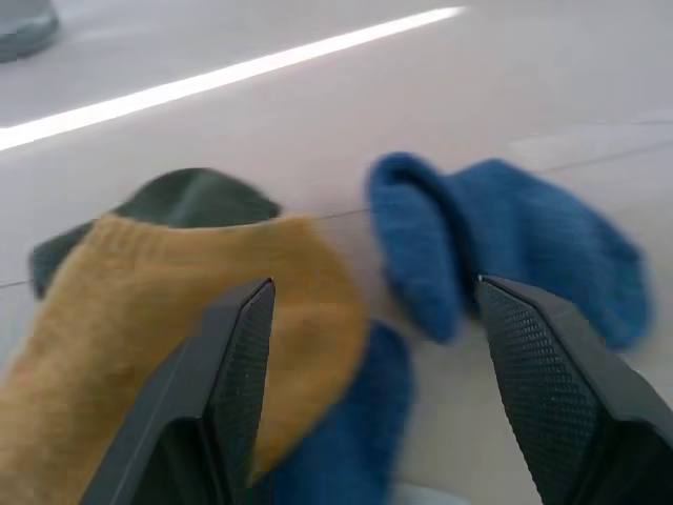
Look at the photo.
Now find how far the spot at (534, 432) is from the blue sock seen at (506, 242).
About 9.6 cm
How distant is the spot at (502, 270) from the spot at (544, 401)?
About 8.5 cm
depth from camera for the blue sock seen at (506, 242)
About 15.9 cm
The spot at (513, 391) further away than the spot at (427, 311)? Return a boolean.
False
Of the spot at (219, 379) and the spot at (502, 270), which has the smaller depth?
The spot at (219, 379)
